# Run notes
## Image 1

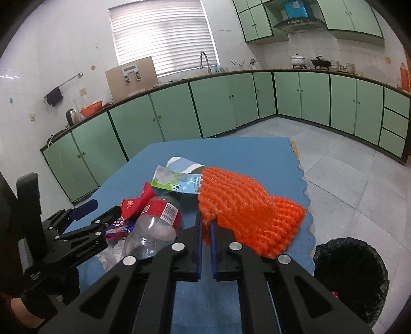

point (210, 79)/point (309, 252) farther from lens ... Point (210, 79).
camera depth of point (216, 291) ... 5.8 inches.
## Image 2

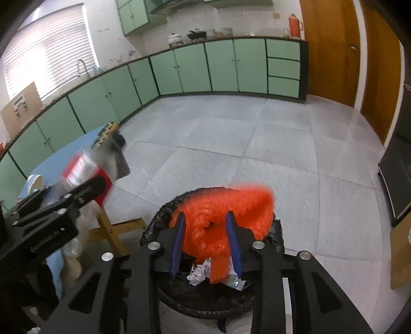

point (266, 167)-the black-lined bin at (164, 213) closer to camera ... The black-lined bin at (164, 213).
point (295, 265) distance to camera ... 2.4 inches.
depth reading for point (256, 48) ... 48.4 inches.
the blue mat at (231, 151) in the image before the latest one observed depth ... 16.6 inches.
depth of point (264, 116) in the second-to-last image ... 83.7 inches.
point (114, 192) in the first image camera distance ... 15.2 inches.
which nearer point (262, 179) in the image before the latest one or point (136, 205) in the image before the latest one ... Point (136, 205) in the image before the latest one.
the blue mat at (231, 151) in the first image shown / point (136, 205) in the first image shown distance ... 11.0 inches.
